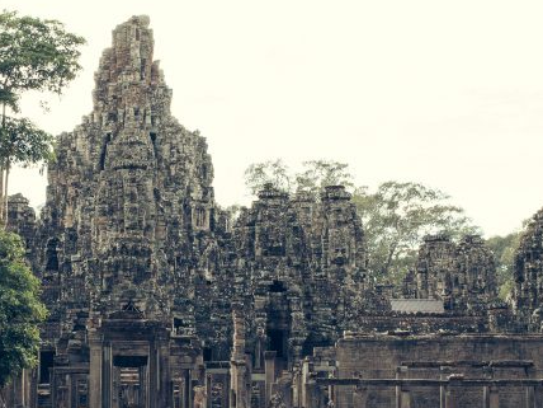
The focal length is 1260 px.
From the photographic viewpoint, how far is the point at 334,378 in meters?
31.9

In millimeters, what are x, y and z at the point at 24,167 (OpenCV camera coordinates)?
(-7119, -1069, 36029)

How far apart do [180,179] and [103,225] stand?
579 cm

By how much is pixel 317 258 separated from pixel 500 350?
12.8 m

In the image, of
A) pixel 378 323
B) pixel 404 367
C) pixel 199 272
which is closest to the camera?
pixel 404 367

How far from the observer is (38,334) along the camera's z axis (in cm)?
3450

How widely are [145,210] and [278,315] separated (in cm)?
571

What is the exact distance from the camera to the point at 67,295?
47314 mm

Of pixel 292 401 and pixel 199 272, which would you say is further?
pixel 199 272

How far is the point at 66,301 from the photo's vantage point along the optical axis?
153 feet

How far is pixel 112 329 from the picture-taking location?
3479cm

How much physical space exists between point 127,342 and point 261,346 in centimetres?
617

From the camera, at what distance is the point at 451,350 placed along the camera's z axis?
112 feet

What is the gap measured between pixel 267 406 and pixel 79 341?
6118 mm

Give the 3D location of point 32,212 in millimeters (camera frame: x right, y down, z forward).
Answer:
(-9745, 360, 50910)

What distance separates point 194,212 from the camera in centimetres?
4866

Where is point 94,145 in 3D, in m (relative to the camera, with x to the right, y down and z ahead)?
(-6.95, -2.30, 49.30)

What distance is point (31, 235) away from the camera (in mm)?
50466

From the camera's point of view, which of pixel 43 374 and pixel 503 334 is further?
pixel 43 374

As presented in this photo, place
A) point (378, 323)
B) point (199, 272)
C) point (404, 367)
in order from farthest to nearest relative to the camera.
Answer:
point (199, 272)
point (378, 323)
point (404, 367)

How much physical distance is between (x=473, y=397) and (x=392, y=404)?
206 cm

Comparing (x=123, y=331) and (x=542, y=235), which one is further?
(x=542, y=235)

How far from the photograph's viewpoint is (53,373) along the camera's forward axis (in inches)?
1390
